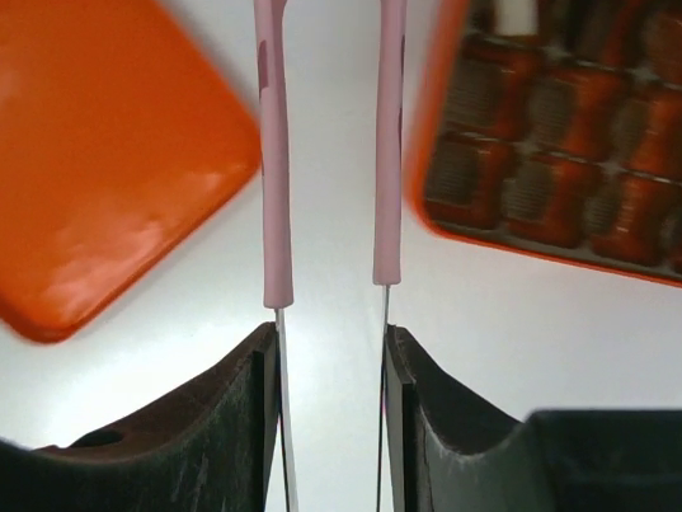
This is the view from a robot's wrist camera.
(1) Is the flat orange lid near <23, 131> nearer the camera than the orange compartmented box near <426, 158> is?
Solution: No
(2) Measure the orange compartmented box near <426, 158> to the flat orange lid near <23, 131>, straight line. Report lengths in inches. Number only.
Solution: 8.3
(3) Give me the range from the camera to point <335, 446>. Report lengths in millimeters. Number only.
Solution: 346
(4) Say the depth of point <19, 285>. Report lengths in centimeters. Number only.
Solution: 31.5
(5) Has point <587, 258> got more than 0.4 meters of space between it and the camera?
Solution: No
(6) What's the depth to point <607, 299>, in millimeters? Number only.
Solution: 326
